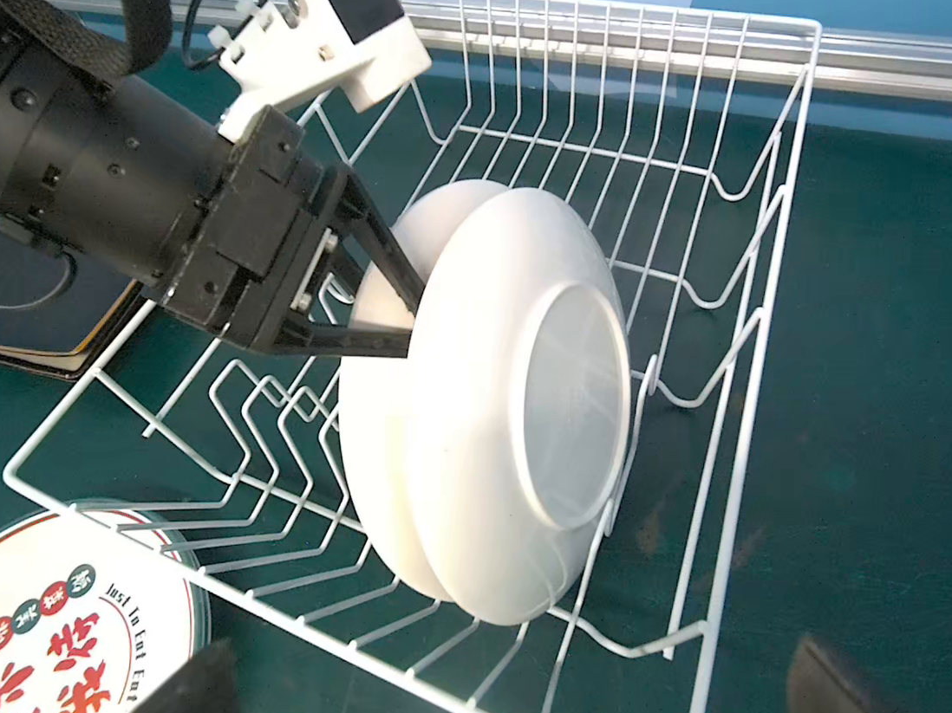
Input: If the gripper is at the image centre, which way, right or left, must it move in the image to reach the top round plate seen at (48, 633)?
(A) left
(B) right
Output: A
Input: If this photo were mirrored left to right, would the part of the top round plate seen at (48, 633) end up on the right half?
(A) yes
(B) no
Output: A
